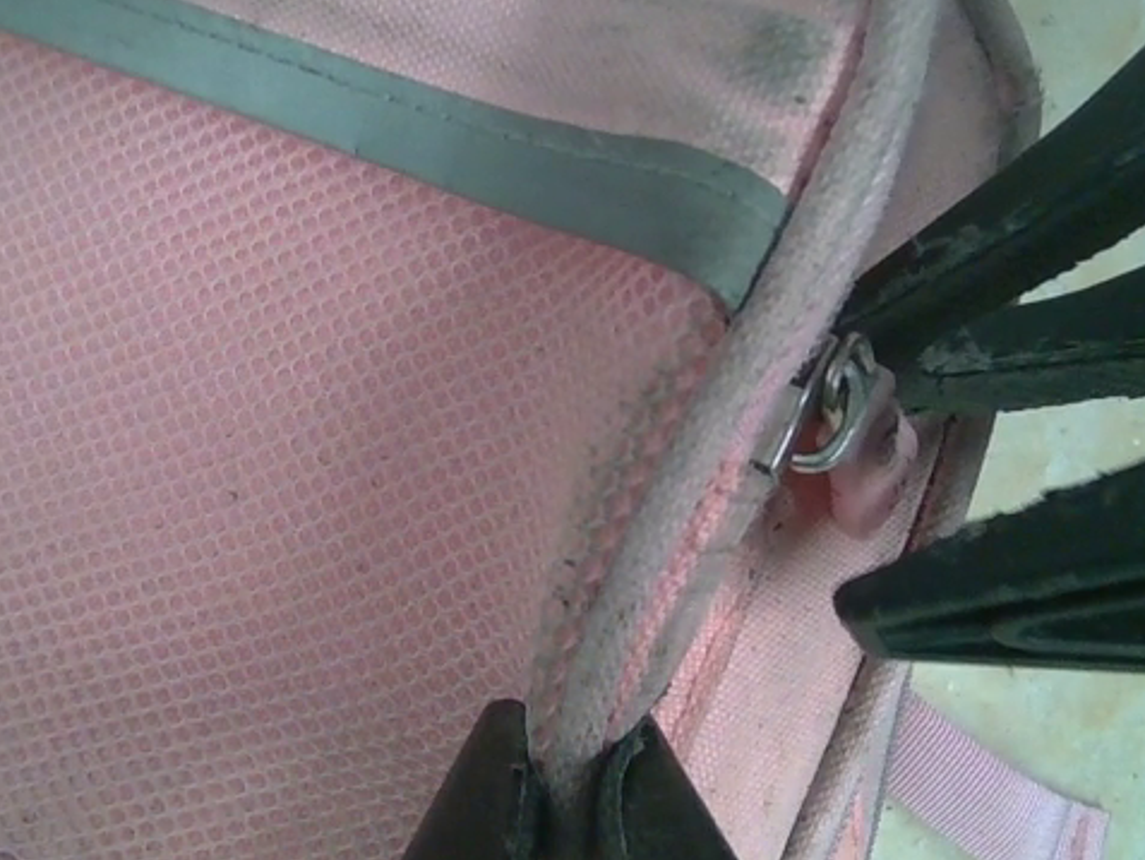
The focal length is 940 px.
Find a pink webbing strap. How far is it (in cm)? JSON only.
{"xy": [1035, 834], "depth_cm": 24.4}
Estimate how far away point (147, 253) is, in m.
0.123
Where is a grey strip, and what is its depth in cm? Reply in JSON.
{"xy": [666, 202], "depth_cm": 9.8}
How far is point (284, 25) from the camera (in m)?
0.120
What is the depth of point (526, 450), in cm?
10.6
